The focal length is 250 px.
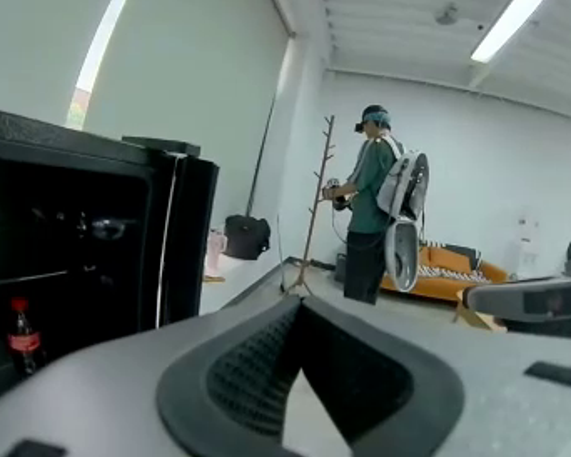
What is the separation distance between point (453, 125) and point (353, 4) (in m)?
1.990

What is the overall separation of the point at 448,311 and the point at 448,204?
1321mm

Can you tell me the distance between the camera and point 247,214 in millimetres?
2458

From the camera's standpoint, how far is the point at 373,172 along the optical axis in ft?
4.725

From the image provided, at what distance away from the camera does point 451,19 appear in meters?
1.273

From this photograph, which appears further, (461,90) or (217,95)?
(461,90)

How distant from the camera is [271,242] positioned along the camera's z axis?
2.549 metres

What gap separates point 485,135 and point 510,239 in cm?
143.0

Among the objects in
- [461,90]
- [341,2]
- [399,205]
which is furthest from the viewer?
[461,90]

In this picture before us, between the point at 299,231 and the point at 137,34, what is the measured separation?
112.90 inches

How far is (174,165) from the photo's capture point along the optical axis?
0.274m

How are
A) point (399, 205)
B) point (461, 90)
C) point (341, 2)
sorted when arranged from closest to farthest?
point (399, 205), point (341, 2), point (461, 90)

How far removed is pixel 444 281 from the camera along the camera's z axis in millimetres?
2385

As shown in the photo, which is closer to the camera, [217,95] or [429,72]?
[217,95]

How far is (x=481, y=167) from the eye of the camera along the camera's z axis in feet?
8.714

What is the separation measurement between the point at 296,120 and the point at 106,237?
233.0cm

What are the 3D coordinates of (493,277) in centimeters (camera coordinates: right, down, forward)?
(226.2, 64.5, 232.0)

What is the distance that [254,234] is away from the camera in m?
1.992

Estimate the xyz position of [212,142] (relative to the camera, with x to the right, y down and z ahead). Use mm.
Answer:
(-478, -544, 1532)

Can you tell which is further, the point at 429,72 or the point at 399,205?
the point at 429,72

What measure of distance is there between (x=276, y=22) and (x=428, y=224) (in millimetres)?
2896

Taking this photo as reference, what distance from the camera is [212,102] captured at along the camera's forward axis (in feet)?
4.531

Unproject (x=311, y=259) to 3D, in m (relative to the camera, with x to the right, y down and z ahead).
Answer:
(0.344, 0.421, 3.414)
